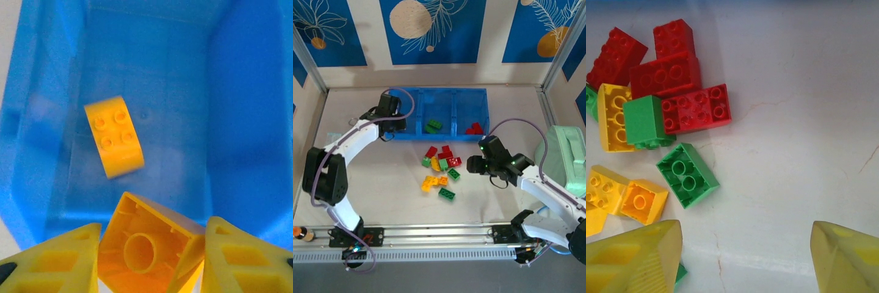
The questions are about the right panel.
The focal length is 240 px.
**How far is the overturned green lego at x=687, y=174 from me, looking through this camera (mm)? A rough figure will do.**
206 millimeters.

**The spot at pixel x=720, y=206 is less than 100 millimeters from camera, true?**
No.

**Depth estimate for the spot at pixel x=801, y=183, please. In mm, please. A rough figure will do.**
195 millimeters.

**What is the range offset of the spot at pixel x=607, y=40 behind the spot at pixel x=753, y=252 (mm)? A rough figure will do.**
39 millimeters.

**How far does the spot at pixel x=773, y=170 lie from the point of view of this shot (mm)? A rough figure will do.**
203 millimeters.

**What distance is the spot at pixel x=739, y=168 from the camera at (mm)? A rough figure will do.**
213 millimeters.

**Please tell me the depth of the spot at pixel x=677, y=62 as seen from the camera. In mm, please. A rough figure will do.**
215 millimeters.

